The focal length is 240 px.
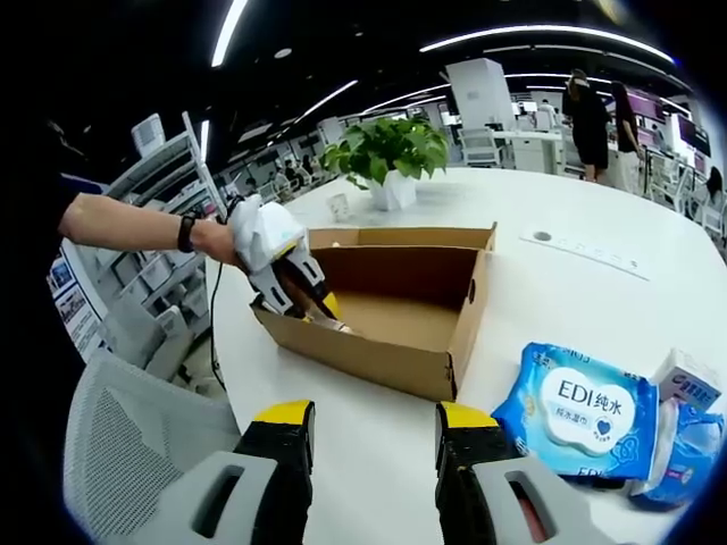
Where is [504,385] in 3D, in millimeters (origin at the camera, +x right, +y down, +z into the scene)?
(136, 98, 210)

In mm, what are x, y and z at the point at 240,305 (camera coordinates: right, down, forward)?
(-330, 35, 525)

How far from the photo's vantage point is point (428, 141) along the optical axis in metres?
0.565

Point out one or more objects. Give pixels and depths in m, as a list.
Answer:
- open brown cardboard shoe box [392, 304]: 0.366 m
- white desk [567, 284]: 0.278 m

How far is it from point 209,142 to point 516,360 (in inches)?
219.27

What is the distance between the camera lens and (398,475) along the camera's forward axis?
0.172m

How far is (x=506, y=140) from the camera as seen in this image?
2316 mm

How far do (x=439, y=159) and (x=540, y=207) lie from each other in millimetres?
304

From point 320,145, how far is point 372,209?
18.873 ft

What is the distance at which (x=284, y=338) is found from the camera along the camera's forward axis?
327mm

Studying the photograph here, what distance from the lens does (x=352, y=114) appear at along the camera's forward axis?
4.730m

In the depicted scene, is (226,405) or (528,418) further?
(226,405)

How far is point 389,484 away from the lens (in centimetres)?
16.7

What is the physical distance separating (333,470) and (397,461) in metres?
0.065

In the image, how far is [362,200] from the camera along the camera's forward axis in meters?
0.934

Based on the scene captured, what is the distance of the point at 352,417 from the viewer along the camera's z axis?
23.6 cm

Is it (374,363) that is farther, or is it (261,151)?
(261,151)

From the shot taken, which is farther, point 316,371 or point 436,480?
point 316,371
